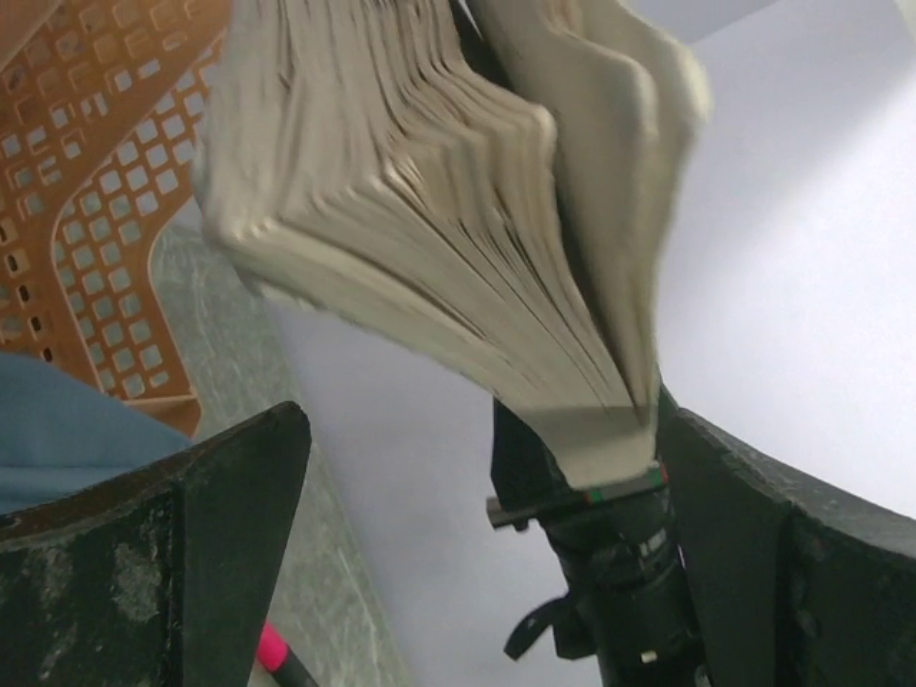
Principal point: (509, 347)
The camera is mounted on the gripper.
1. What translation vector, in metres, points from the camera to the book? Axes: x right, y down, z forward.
(-0.016, -0.024, 0.083)
